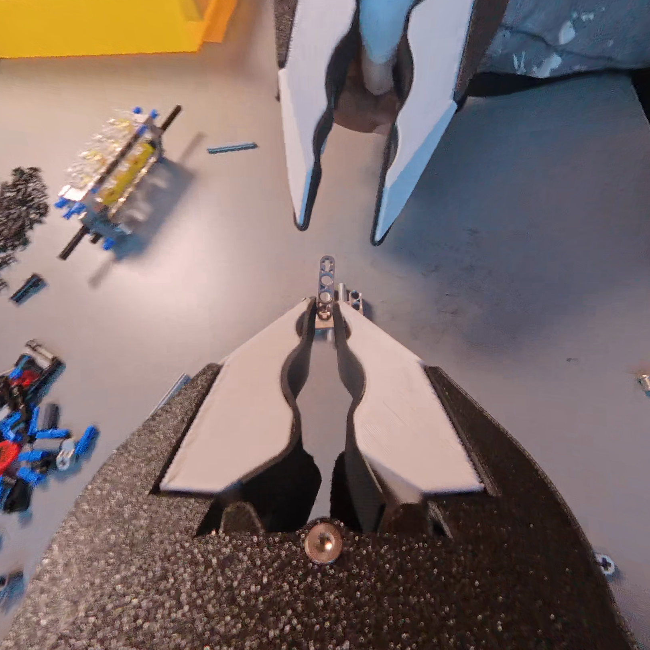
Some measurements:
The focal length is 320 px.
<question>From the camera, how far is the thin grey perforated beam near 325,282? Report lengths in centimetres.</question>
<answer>16.5 centimetres</answer>
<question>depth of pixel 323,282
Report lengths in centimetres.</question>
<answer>16.7 centimetres</answer>
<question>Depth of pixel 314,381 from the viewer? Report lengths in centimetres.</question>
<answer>19.0 centimetres</answer>
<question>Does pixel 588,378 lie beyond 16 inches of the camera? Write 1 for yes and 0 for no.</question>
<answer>0</answer>
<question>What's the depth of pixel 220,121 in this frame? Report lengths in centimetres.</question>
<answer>28.4 centimetres</answer>
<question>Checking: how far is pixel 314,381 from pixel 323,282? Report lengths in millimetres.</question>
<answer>60 millimetres</answer>
